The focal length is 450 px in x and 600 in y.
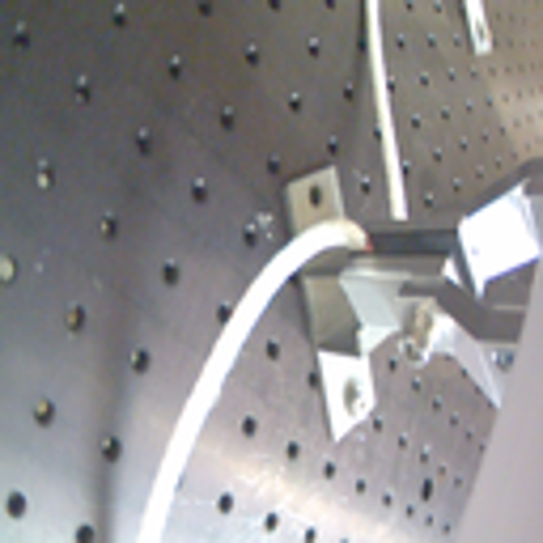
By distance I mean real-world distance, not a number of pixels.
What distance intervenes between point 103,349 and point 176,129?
63 mm

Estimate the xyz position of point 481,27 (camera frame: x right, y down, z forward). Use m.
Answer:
(0.161, -0.137, 0.293)

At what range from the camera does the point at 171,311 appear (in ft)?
0.50

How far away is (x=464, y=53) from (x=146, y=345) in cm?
26.1

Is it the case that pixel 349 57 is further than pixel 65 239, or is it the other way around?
pixel 349 57

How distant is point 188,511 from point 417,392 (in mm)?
141

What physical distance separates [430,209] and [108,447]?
0.20 metres

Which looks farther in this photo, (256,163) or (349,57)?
(349,57)

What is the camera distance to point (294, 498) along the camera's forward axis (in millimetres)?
184

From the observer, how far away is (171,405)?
5.97 inches

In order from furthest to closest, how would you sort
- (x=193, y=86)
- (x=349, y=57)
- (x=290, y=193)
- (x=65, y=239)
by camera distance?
(x=349, y=57)
(x=290, y=193)
(x=193, y=86)
(x=65, y=239)

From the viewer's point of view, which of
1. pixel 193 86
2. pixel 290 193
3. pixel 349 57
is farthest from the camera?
pixel 349 57

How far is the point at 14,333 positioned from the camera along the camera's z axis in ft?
0.40

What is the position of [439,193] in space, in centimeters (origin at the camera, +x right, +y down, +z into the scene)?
(10.3, -3.5, 25.2)

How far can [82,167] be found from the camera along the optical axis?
13.4cm

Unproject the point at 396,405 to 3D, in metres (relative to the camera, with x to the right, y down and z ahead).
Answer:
(0.068, 0.053, 0.226)

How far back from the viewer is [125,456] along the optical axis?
14.1 centimetres

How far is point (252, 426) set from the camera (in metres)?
0.17

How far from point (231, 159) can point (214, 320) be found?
4.6 cm

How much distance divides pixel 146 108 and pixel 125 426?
0.270 feet

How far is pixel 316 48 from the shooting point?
7.76 inches

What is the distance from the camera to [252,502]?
0.17m
